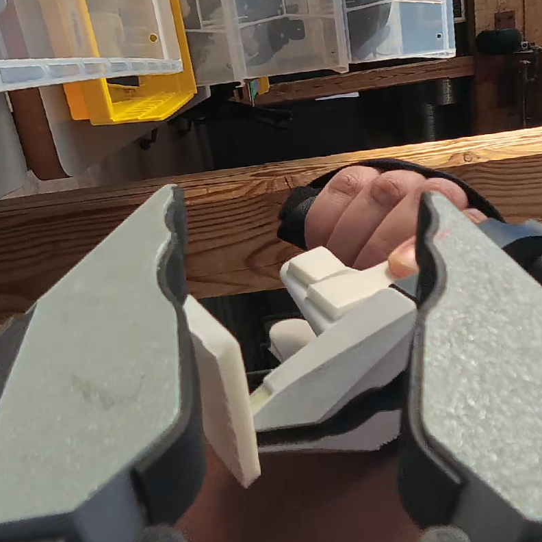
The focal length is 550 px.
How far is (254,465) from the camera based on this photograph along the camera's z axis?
0.139 metres

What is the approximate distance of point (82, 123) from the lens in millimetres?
656

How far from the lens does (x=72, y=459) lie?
2.81 inches

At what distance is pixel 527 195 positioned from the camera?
82.9 cm

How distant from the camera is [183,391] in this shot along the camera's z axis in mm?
79

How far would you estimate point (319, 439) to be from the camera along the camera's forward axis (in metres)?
0.160
